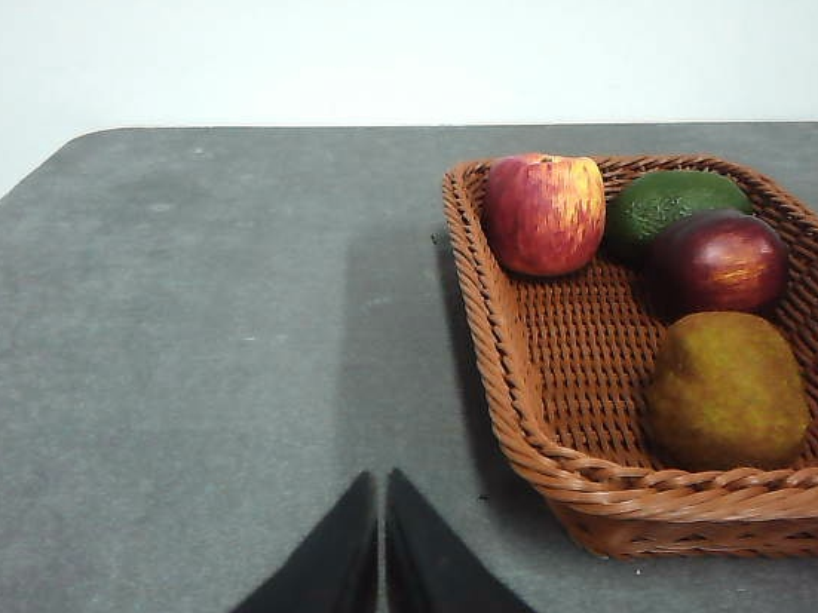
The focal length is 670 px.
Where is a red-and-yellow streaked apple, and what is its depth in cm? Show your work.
Pixel: (544, 202)
Edge pixels: (543, 155), (543, 275)
Apparent size = 275 - 155 = 120 px
True size ≈ 6.7 cm
Distance from the camera = focal length · true size / apparent size = 670 · 6.7 / 120 = 37.4 cm
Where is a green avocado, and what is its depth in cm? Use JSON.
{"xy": [659, 198], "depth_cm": 38.7}
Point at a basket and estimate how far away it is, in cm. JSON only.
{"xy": [564, 346], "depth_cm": 34.7}
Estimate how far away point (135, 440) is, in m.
0.30
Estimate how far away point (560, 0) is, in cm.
64.3
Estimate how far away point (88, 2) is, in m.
0.63
